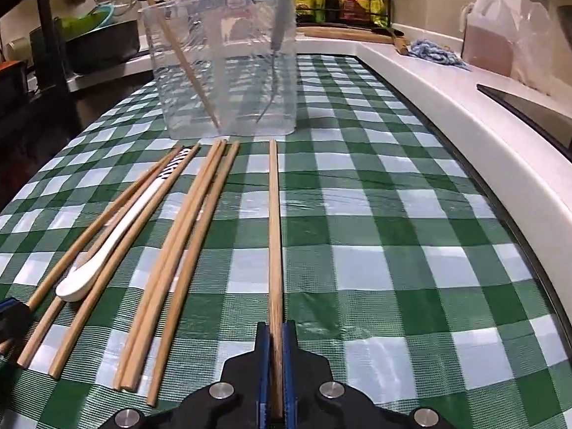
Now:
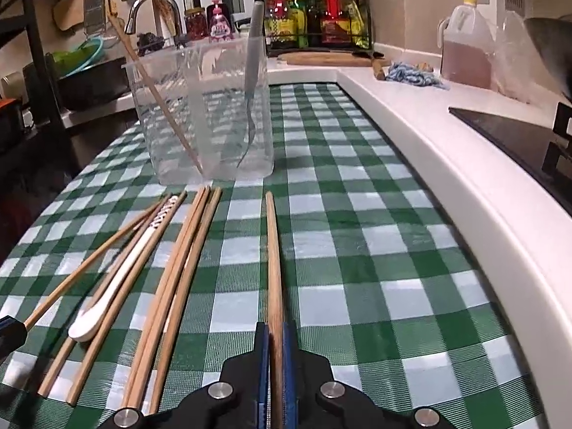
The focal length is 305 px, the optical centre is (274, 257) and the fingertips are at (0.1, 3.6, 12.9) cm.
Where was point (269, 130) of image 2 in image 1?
[291, 89]
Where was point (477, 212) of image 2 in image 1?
[522, 182]
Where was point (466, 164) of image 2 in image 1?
[505, 134]
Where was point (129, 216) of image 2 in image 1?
[135, 168]
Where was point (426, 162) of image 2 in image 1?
[462, 130]
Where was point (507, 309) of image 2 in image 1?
[554, 286]
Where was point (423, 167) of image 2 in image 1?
[457, 136]
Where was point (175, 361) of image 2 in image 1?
[183, 327]
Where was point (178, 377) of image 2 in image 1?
[186, 346]
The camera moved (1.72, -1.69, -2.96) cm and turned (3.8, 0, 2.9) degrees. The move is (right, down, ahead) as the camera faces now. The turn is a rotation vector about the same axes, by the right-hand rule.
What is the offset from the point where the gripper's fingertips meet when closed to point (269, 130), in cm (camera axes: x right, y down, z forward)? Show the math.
In image 1: (291, 89)
Lens distortion: too large to triangulate
Depth by eye ≈ 29.8 cm
Right of the camera ≈ -0.6 cm
Down from the camera ≈ -13.2 cm
From the fingertips = (right, down, depth) − fingertips = (-0.6, -13.2, 29.8) − (0.1, 3.6, 12.9) = (-0.7, -16.8, 16.9) cm
Would the fingertips close on that exact spot? no
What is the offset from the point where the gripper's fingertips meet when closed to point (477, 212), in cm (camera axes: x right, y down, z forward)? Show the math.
In image 1: (522, 182)
Lens distortion: too large to triangulate
Depth by eye ≈ 17.7 cm
Right of the camera ≈ 14.1 cm
Down from the camera ≈ -3.2 cm
From the fingertips = (right, down, depth) − fingertips = (14.1, -3.2, 17.7) − (0.1, 3.6, 12.9) = (14.0, -6.8, 4.8) cm
Would the fingertips close on that exact spot? no
